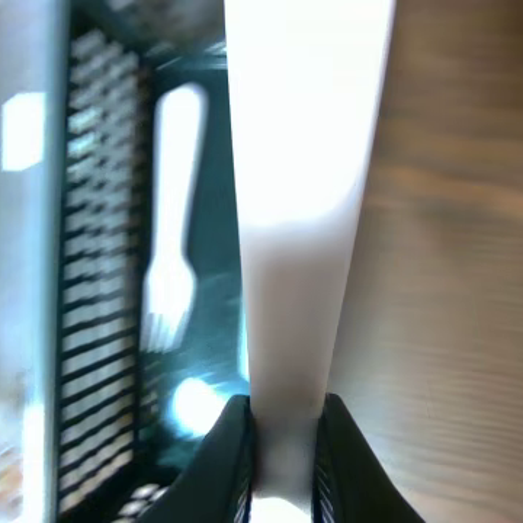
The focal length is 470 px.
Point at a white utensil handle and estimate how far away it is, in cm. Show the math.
Position in the image: (185, 102)
Edges: (175, 254), (182, 86)
Size in the image = sqrt((182 - 175)^2 + (254 - 86)^2) = 168 px
Physical size: about 10.1 cm
Depth = focal length * physical size / size in the image = 470 * 10.1 / 168 = 28.3 cm
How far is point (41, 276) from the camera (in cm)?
21.5
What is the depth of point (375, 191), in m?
0.279
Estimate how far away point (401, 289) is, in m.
0.280
